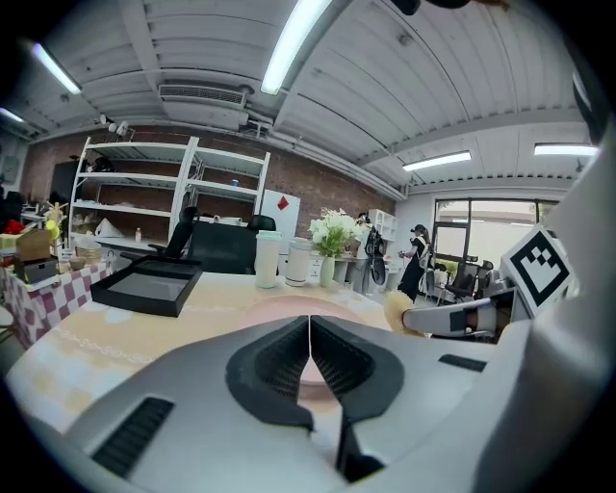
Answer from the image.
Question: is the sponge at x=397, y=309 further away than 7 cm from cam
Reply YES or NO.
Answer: YES

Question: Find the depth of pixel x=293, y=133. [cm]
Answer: about 234 cm

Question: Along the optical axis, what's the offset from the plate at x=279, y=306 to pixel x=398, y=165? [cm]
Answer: about 238 cm

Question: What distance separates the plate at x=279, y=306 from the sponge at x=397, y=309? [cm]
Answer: about 26 cm

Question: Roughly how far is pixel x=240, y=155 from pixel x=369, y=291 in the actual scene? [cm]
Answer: about 292 cm

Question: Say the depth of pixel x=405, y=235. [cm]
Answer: about 369 cm

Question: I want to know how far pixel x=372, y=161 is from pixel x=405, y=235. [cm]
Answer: about 233 cm

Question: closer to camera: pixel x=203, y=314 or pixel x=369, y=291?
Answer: pixel x=203, y=314

